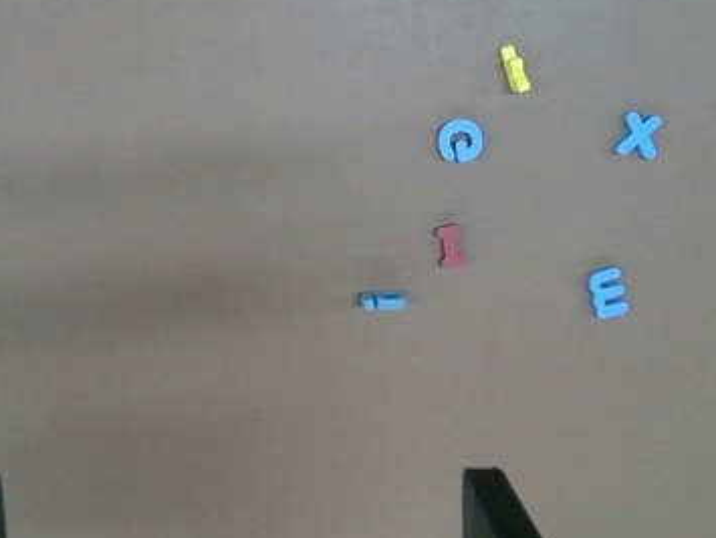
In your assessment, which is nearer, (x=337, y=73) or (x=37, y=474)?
(x=337, y=73)

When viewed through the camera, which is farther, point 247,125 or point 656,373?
point 656,373

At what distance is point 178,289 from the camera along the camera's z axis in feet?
1.949

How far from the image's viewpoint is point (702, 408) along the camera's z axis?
64.0 cm

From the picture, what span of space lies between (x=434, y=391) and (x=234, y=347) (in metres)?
0.159

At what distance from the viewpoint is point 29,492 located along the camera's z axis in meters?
0.632

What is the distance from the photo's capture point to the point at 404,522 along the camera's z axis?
65.4 centimetres

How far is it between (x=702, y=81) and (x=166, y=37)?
0.389 m

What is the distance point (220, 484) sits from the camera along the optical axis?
638 mm

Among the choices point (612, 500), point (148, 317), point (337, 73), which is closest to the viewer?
point (337, 73)

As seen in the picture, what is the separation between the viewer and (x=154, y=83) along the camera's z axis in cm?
55.3

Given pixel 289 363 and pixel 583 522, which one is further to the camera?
pixel 583 522

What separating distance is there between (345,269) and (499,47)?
19.8cm

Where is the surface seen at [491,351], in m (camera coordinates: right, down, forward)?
(0.101, 0.062, 0.620)

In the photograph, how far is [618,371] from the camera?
629mm

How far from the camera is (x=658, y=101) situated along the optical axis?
57.7 cm

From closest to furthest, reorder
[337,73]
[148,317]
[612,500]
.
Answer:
1. [337,73]
2. [148,317]
3. [612,500]

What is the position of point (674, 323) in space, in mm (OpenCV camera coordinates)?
(239, 40, 621)

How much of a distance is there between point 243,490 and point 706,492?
1.207 feet

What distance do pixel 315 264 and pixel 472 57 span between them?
0.192 meters

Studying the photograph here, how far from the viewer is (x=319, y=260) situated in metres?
0.594

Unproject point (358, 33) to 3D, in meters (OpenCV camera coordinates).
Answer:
(0.000, -0.170, 0.552)

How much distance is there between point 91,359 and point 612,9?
0.469 m
